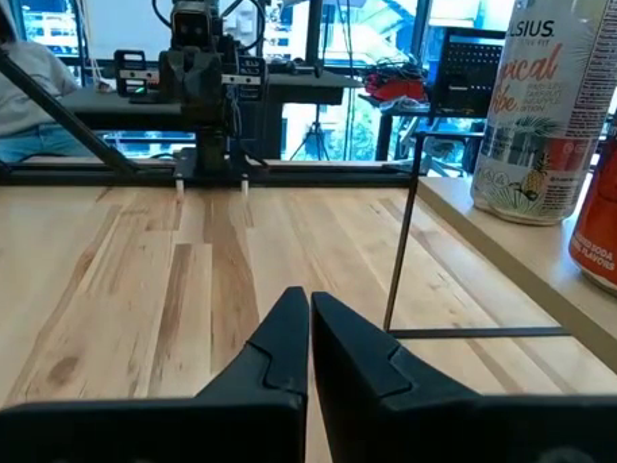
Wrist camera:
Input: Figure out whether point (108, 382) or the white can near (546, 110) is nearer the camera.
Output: The white can near (546, 110)
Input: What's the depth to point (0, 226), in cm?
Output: Around 53.0 centimeters
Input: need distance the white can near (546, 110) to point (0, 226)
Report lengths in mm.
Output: Around 599 millimeters
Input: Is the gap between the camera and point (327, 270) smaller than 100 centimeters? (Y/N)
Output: Y
